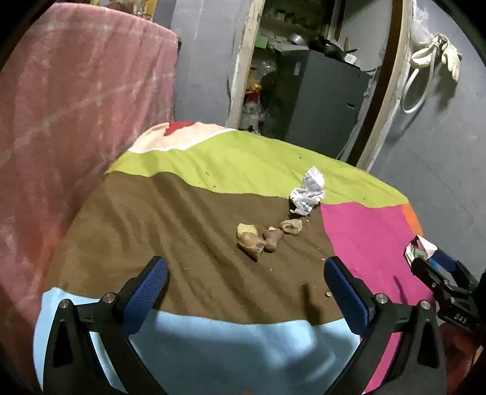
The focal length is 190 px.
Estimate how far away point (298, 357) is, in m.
0.083
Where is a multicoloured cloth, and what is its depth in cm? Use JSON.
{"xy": [235, 324], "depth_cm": 9.9}
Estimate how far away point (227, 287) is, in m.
0.118
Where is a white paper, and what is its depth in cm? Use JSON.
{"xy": [306, 196], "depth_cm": 20.7}
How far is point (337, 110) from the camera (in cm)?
95.9
